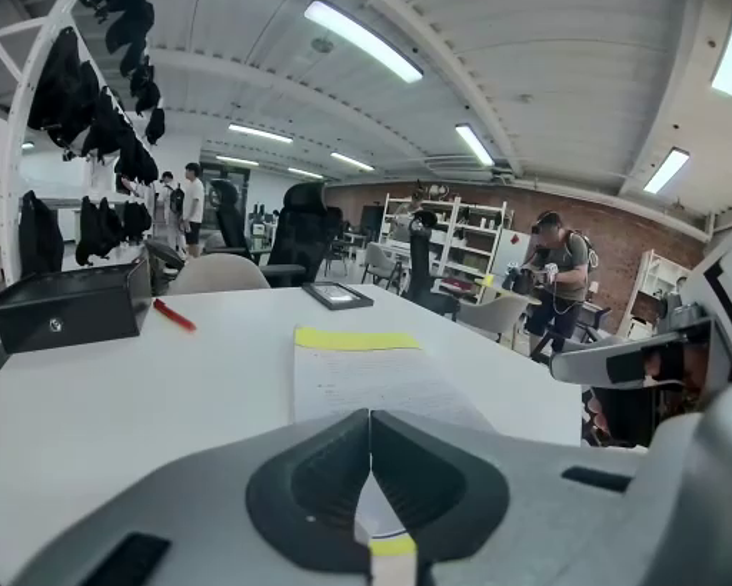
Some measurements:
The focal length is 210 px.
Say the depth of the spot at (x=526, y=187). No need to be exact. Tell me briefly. From the lens, the spot at (x=526, y=187) is about 327 cm away.
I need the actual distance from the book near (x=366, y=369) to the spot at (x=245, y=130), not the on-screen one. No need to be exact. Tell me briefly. As the crow flies, the book near (x=366, y=369) to the spot at (x=245, y=130) is 444 cm.
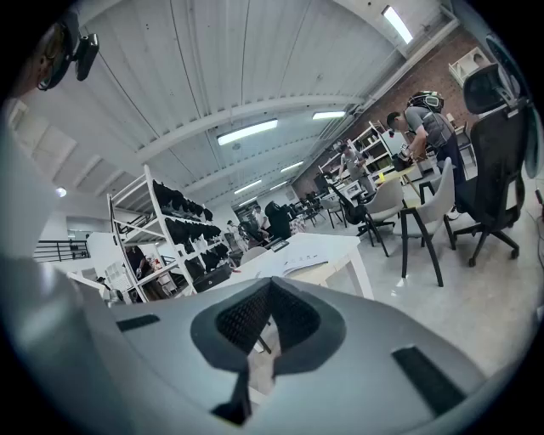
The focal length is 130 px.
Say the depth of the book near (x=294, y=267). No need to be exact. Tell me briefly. From the lens, the book near (x=294, y=267) is about 38 cm away.
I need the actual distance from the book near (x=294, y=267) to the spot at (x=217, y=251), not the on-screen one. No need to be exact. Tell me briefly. As the crow flies, the book near (x=294, y=267) to the spot at (x=217, y=251) is 187 cm.
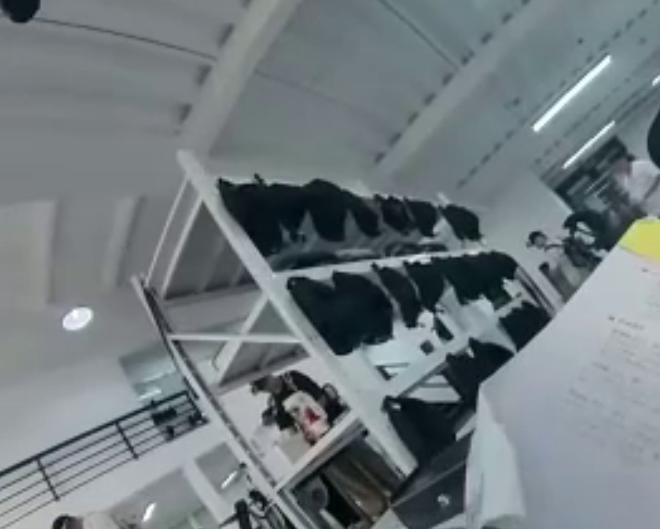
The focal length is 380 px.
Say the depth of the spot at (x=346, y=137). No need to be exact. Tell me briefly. From the lens, the spot at (x=346, y=137) is about 308 cm away.
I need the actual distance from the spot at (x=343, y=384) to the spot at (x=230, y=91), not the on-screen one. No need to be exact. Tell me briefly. As the crow flies, the spot at (x=343, y=384) to the spot at (x=230, y=91) is 165 cm.
